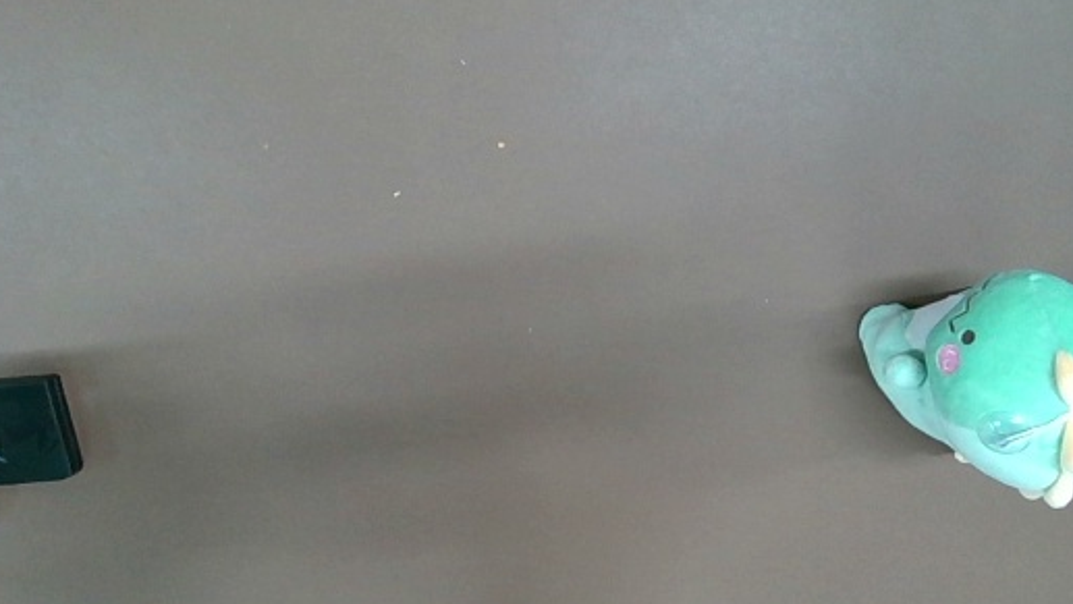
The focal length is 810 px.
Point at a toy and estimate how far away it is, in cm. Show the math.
Position in the image: (1009, 370)
Opposite edges: (942, 441), (1062, 280)
Size in pixels = sqrt((1062 - 942)^2 + (441 - 280)^2) = 201 px
Real size: about 11.0 cm
Distance = focal length * real size / size in pixels = 810 * 11.0 / 201 = 44.3 cm
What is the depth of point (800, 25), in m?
0.533
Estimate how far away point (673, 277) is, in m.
0.582
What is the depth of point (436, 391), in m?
0.611
